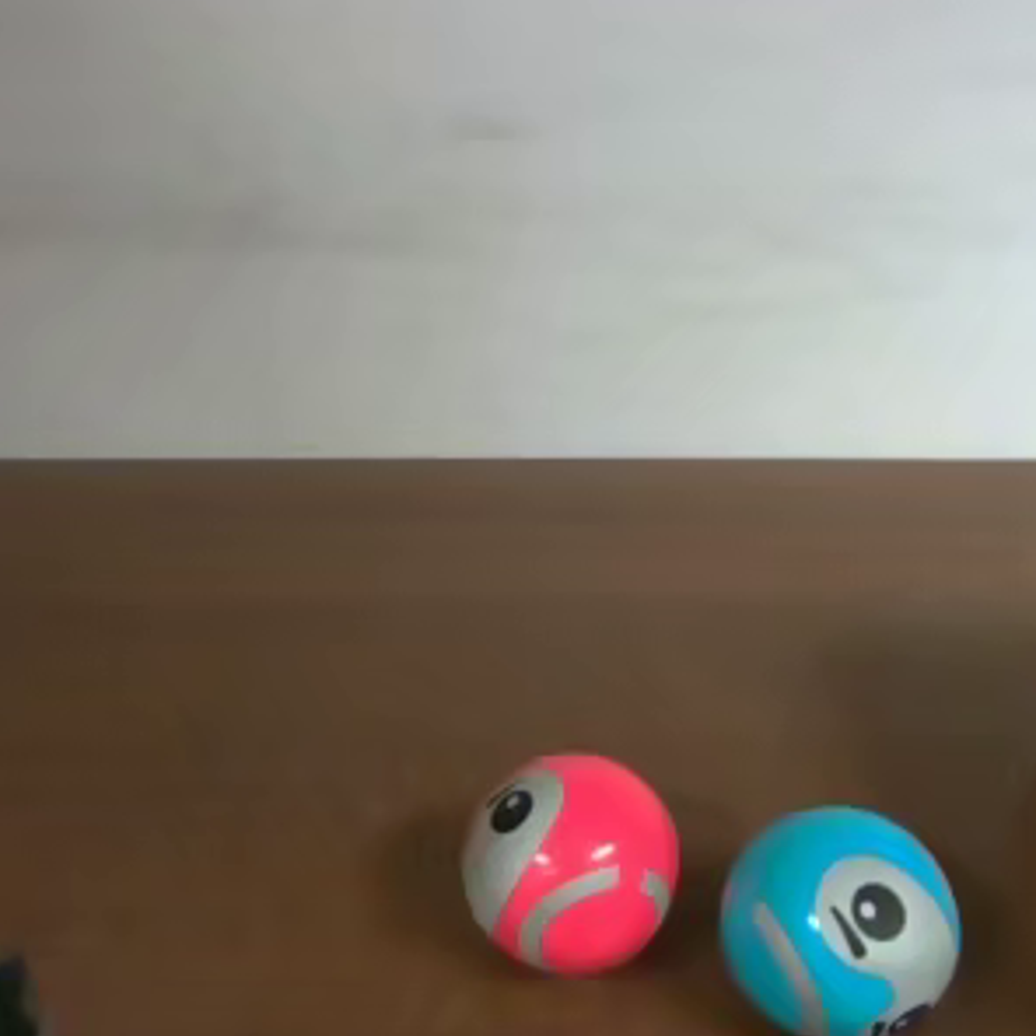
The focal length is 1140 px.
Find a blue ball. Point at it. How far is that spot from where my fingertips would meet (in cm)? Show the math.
Where the fingertips would meet: pixel (592, 1006), depth ~ 9.5 cm
Blue ball: pixel (845, 932), depth ~ 26.6 cm
Ahead = object depth - fingertip depth = 26.6 - 9.5 = 17.1 cm
Right of the fingertips ~ 5.7 cm
Down from the fingertips ~ 4.3 cm
Distance = sqrt(ahead**2 + right**2 + down**2) = sqrt(17.1**2 + 5.7**2 + 4.3**2) = 18.5 cm
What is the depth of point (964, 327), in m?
0.599
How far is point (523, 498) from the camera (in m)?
0.577
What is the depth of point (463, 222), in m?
0.563
